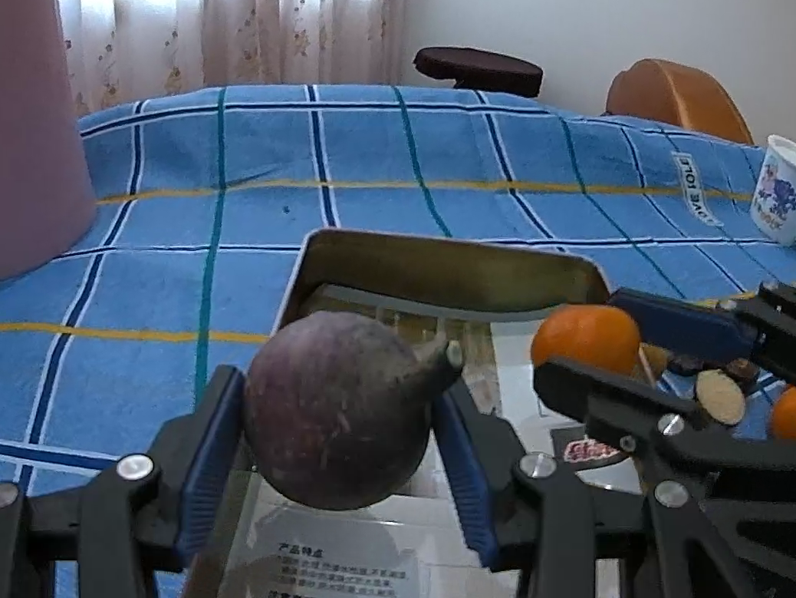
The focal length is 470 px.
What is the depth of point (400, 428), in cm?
9.5
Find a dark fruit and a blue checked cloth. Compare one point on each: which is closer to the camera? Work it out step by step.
Dark fruit: pixel (339, 396), depth ≈ 9.5 cm
Blue checked cloth: pixel (41, 375), depth ≈ 19.1 cm
Comparison: 9.5 < 19.1
Closer to the camera: dark fruit
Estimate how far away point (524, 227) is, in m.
0.33
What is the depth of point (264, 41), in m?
1.38
